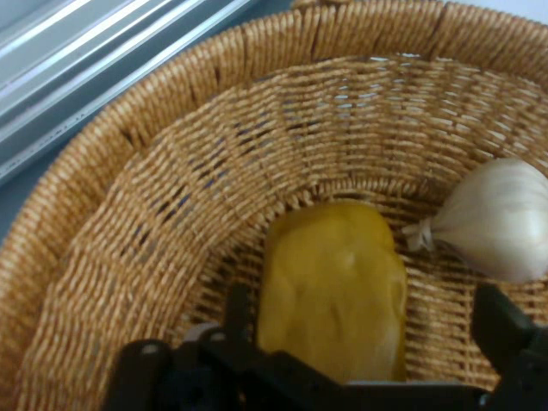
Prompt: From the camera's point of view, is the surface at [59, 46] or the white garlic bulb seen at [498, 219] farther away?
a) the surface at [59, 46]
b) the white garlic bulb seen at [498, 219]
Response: a)

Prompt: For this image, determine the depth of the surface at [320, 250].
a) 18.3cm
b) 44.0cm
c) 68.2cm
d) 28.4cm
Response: a)

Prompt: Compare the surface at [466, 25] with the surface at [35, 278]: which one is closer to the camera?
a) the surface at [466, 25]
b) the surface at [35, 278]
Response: b)

